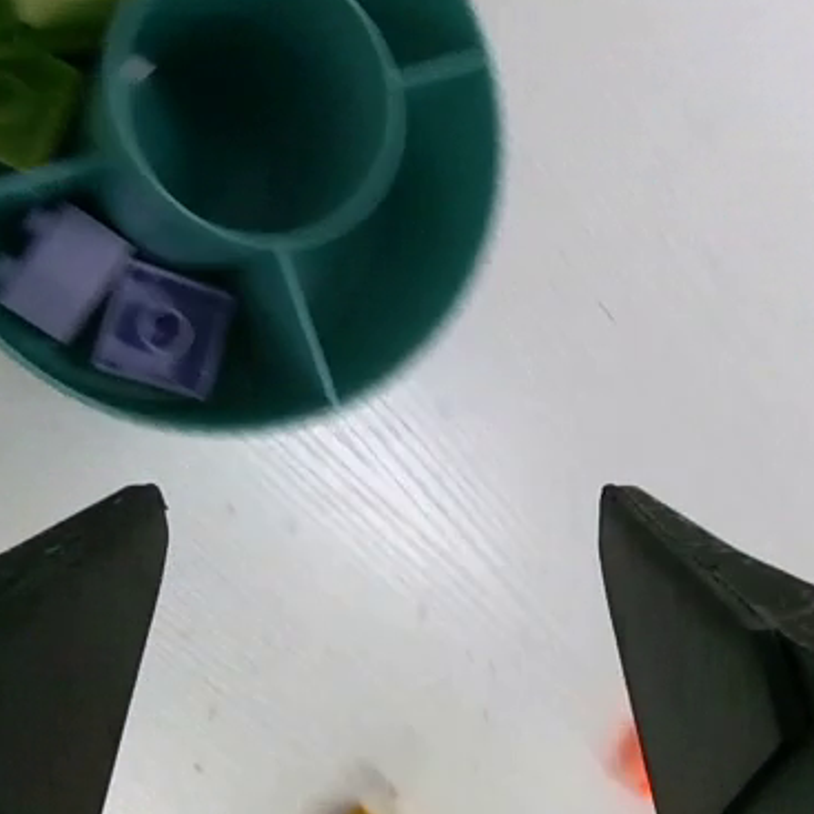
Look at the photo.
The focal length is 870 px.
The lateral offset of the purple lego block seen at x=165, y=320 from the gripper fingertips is 6.3 cm to the left.
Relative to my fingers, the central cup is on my left.
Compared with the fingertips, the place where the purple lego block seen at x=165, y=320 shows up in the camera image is higher.
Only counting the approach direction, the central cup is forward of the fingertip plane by 15.0 cm.
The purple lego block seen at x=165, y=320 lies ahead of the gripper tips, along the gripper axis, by 9.3 cm.
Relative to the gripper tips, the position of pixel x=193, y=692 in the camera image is lower.
